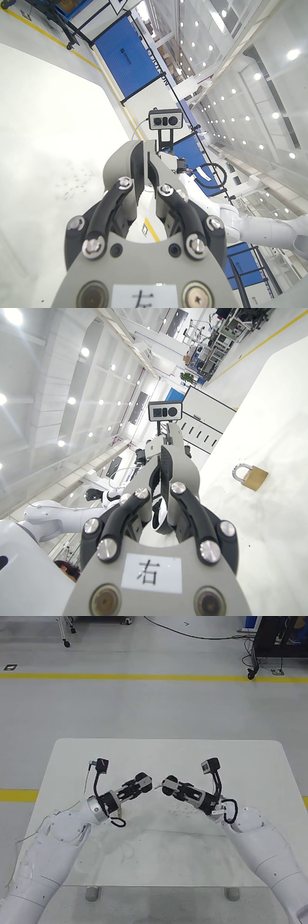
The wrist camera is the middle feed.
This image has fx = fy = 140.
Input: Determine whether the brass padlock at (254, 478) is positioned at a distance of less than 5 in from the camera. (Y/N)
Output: N.
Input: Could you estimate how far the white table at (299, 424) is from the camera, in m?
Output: 0.23 m.
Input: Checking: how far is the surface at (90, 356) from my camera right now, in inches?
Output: 132 in.
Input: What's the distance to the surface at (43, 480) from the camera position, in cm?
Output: 401 cm.
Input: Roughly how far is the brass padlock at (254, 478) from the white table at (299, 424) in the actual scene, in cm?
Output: 12 cm.
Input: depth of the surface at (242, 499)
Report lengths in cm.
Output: 30 cm.
